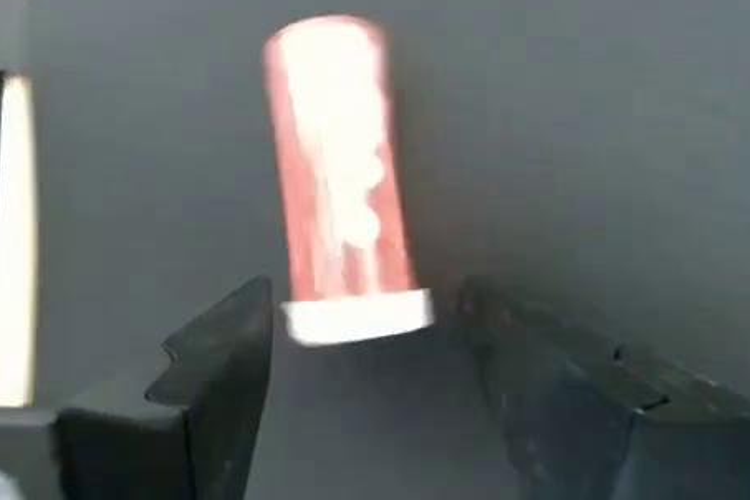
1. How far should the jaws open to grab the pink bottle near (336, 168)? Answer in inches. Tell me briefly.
A gripper closing on the pink bottle near (336, 168) needs an opening of about 1.0 in.
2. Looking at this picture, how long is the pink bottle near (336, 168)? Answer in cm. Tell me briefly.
In real life, the pink bottle near (336, 168) is about 6.7 cm long.
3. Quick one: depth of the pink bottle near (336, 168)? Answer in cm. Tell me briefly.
The distance from the camera to the pink bottle near (336, 168) is 10.9 cm.
